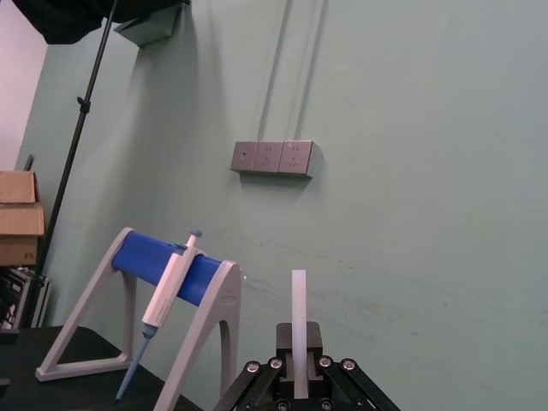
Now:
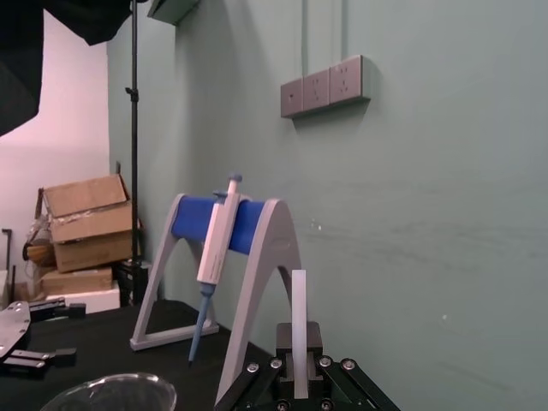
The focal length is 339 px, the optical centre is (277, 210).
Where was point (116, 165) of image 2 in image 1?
[27, 159]
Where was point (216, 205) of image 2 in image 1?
[174, 254]
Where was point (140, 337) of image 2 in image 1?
[50, 367]
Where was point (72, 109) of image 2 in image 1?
out of view
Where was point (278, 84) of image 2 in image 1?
[233, 139]
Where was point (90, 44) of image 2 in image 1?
[49, 42]
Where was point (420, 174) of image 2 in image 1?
[341, 251]
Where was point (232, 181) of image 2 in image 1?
[192, 236]
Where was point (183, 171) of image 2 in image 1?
[112, 189]
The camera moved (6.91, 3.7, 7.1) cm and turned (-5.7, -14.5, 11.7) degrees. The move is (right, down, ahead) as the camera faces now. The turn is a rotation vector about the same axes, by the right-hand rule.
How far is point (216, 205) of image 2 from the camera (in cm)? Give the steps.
Match in image 1: (174, 254)
Lens distortion: small
With the camera's turn undone = (174, 254) rotated by (5.7, 14.5, -11.7) degrees = (270, 229)
Parallax in x = 270 − 216 = 54 px
Pixels from centre = 270 − 277 = -7 px
Depth = (focal length × move right − pixels from centre × move ahead) ÷ parallax = (339 × 6.91 − (-7) × 7.1) ÷ 54 = (2342.49 − (-49.7)) ÷ 54 = 2392.19 ÷ 54 = 44.3 cm
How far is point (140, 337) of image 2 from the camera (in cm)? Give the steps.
Match in image 1: (50, 367)
Lens distortion: small
With the camera's turn undone = (50, 367) rotated by (5.7, 14.5, -11.7) degrees = (191, 342)
Parallax in x = 191 − 140 = 51 px
Pixels from centre = 191 − 277 = -86 px
Depth = (focal length × move right − pixels from centre × move ahead) ÷ parallax = (339 × 6.91 − (-86) × 7.1) ÷ 51 = (2342.49 − (-610.6)) ÷ 51 = 2953.09 ÷ 51 = 57.9 cm
